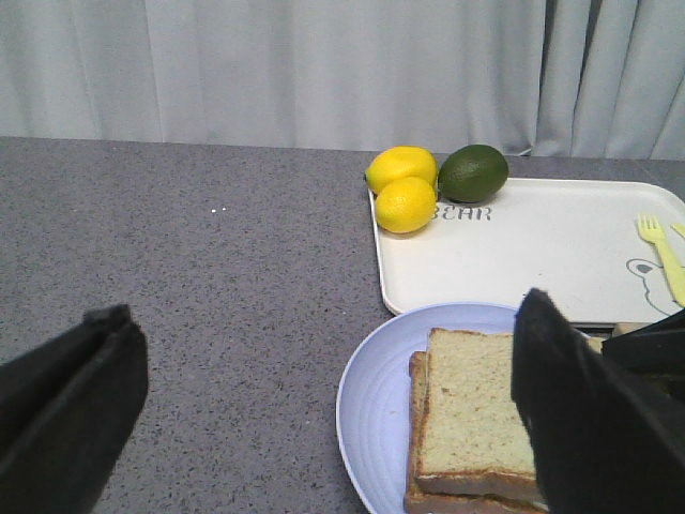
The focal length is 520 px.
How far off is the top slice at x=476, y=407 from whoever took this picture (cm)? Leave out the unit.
34.9
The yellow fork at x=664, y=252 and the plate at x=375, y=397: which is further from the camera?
yellow fork
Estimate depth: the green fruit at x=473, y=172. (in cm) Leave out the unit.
59.5
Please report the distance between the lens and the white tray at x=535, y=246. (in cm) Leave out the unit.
56.6
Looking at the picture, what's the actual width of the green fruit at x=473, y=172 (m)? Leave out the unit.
0.080
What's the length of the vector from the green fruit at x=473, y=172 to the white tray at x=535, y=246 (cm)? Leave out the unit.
10.6
